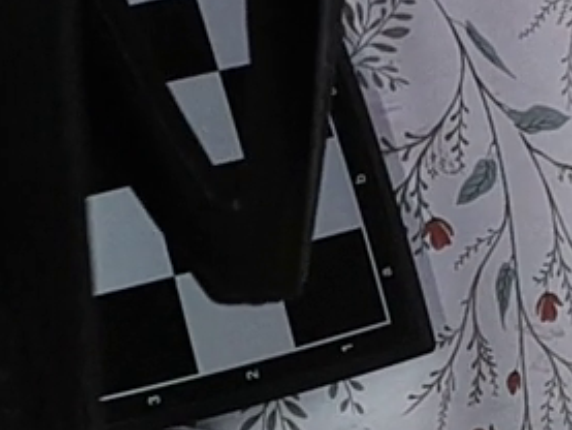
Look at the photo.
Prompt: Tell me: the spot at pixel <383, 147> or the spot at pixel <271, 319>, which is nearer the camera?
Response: spot at pixel <271, 319>

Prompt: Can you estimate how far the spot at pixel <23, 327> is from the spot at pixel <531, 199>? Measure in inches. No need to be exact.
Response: 10

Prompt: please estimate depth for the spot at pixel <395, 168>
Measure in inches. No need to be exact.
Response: 10

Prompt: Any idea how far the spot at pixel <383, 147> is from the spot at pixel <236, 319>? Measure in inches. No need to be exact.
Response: 3

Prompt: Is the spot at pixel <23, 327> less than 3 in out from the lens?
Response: Yep.

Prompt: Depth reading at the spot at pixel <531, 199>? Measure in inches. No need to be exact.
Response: 10

